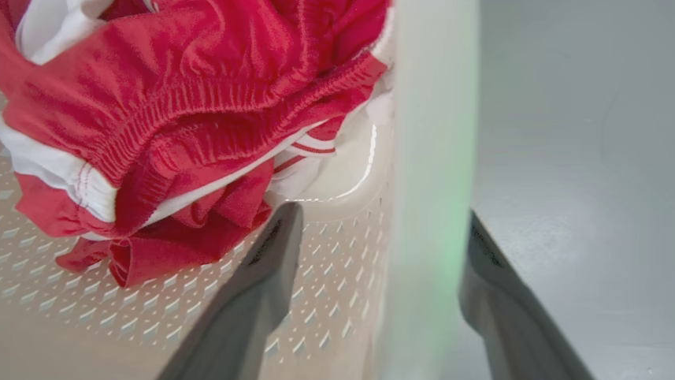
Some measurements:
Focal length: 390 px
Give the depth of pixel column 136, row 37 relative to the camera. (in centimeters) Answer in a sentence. In this image, the depth of pixel column 136, row 37 is roughly 17.7 cm.
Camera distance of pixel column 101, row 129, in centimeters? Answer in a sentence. In this image, the depth of pixel column 101, row 129 is roughly 17.6 cm.
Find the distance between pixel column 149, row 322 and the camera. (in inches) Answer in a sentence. From the viewpoint of this photo, pixel column 149, row 322 is 8.1 in away.
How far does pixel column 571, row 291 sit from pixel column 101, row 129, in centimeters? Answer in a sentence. The direct distance between pixel column 101, row 129 and pixel column 571, row 291 works out to 29.2 cm.
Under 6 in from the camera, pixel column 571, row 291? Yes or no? no
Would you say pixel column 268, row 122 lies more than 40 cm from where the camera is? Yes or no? no
